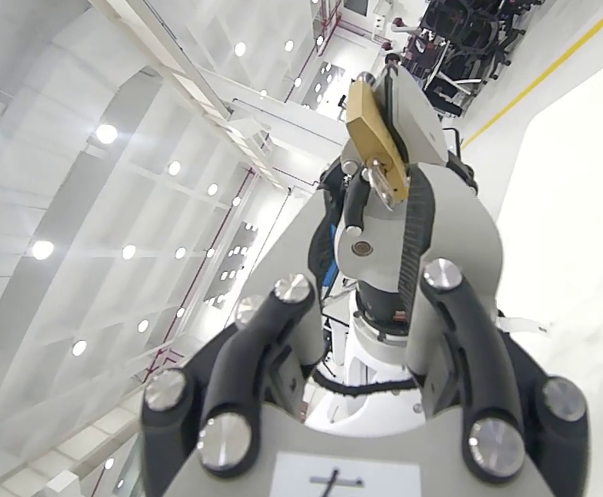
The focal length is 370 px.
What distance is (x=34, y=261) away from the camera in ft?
12.636

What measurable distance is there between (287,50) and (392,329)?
6.604 m

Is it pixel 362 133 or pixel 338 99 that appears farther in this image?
pixel 338 99

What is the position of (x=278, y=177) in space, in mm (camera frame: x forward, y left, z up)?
(6499, 419, 1298)

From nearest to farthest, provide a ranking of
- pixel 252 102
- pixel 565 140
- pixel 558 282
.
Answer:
pixel 558 282 → pixel 565 140 → pixel 252 102

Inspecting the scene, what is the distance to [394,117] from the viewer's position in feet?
0.510

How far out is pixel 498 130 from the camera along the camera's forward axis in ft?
8.906

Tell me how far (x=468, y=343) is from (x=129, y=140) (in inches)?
186.07

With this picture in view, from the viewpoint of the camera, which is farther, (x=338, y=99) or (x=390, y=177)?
(x=338, y=99)

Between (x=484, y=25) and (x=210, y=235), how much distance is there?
205.18 inches

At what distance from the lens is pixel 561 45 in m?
2.047

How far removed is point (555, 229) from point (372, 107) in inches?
14.87

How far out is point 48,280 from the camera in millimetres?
4083

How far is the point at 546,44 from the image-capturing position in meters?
2.298

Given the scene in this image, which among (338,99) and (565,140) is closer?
(565,140)

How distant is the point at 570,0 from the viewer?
208.4cm

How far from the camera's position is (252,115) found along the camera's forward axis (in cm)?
527.3

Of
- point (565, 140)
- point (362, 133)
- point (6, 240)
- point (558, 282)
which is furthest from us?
point (6, 240)

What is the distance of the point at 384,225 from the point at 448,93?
4.393 meters

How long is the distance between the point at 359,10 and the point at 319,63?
1313mm

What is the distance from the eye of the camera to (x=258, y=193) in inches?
265.30

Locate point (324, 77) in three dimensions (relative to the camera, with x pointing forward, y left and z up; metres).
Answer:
(6.349, -0.382, 3.160)

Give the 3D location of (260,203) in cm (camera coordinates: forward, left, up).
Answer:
(675.0, 75.8, 86.2)
